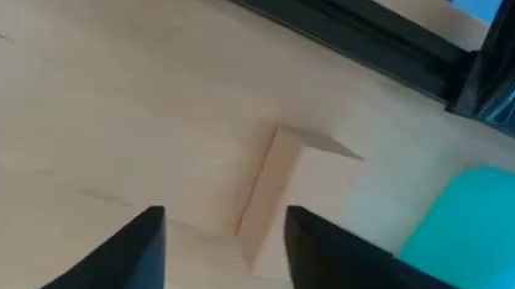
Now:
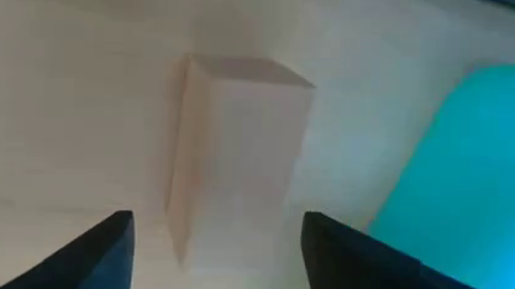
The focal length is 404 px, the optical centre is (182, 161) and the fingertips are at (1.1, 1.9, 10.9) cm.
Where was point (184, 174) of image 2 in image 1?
[261, 207]
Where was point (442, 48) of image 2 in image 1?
[449, 150]
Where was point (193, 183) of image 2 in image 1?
[268, 215]
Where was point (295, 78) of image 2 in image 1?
[349, 152]
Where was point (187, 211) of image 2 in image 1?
[259, 237]
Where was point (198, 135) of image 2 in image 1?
[280, 180]
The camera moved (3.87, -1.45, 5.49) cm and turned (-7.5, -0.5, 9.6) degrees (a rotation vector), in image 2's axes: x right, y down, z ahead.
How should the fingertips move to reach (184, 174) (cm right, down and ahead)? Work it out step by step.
Same point in image 1: (261, 207)
Lens distortion: small
Without the rotation = (261, 207) rotated by (7.5, 0.5, -9.6) degrees = (266, 140)
Disparity in x = 266 − 184 = 82 px
Pixels from centre = 266 − 182 = 84 px
Depth = (focal length × move right − pixels from centre × move ahead) / disparity = (404 × 3.87 − 84 × 5.49) / 82 = (1563.48 − 461.16) / 82 = 1102.32 / 82 = 13.4 cm
Right of the camera = (x − centre x) × depth / focal length = (184 − 182) × 13.4 / 404 = 0.1 cm
Down from the camera = (y − centre y) × depth / focal length = (174 − 161) × 13.4 / 404 = 0.4 cm
From the fingertips = (right, down, depth) − fingertips = (0.1, 0.4, 13.4) − (1.1, 1.9, 10.9) = (-1.0, -1.5, 2.5) cm
Would closing now pinch that exact spot? no
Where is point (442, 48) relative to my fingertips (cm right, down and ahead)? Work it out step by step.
Same point in image 1: (449, 150)
Lens distortion: small
Without the rotation = (449, 150) rotated by (7.5, 0.5, -9.6) degrees = (449, 50)
Disparity in x = 449 − 442 = 7 px, too small to triangulate
Depth by eye ≈ 14.1 cm
Right of the camera = (x − centre x) × depth / focal length = (442 − 182) × 14.1 / 404 = 9.1 cm
Down from the camera = (y − centre y) × depth / focal length = (48 − 161) × 14.1 / 404 = -3.9 cm
From the fingertips = (right, down, depth) − fingertips = (9.1, -3.9, 14.1) − (1.1, 1.9, 10.9) = (8.0, -5.8, 3.2) cm
Would closing now pinch that exact spot? no
